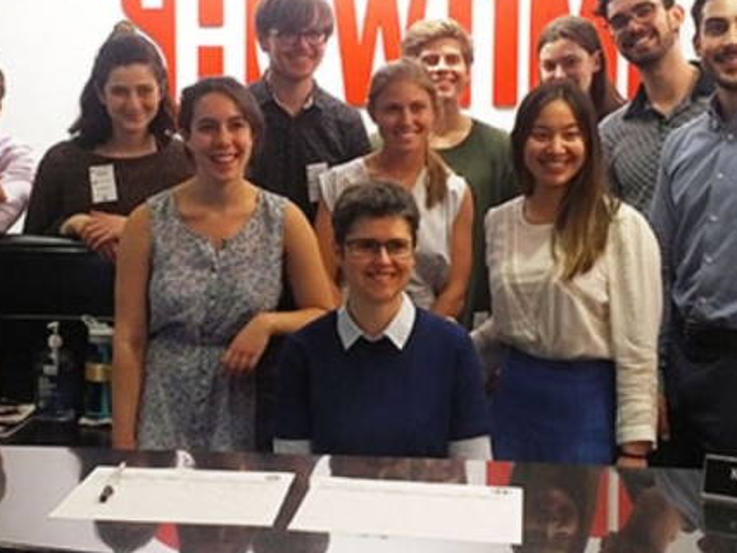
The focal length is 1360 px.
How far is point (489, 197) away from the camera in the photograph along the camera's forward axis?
322cm

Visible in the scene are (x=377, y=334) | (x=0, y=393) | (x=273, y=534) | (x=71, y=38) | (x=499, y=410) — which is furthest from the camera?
(x=71, y=38)

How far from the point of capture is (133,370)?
2.64 meters

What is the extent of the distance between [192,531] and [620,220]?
4.31 feet

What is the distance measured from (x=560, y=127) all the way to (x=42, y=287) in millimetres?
1400

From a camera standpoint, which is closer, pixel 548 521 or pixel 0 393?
pixel 548 521

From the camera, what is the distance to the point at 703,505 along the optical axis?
5.64 ft

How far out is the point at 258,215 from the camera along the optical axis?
265 cm

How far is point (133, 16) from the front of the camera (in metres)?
4.95

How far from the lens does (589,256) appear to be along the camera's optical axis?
2570 mm

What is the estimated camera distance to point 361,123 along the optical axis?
3478mm

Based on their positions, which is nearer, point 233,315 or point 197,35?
point 233,315

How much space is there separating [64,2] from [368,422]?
321cm

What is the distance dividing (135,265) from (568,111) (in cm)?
88

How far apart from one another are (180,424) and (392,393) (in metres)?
0.59

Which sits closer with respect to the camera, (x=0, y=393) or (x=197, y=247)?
(x=197, y=247)

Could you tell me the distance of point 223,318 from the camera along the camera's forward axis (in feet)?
8.59

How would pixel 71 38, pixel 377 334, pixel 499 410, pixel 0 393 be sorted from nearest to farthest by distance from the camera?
pixel 377 334, pixel 499 410, pixel 0 393, pixel 71 38

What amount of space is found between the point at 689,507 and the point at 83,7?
3.77 m

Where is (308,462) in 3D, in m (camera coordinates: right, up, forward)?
(-0.08, -0.26, 1.89)

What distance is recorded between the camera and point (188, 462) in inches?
74.4

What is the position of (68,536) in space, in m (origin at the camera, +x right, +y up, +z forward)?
(-0.35, -0.30, 1.55)

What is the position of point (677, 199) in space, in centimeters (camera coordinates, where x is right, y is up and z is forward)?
(66, 17, 293)
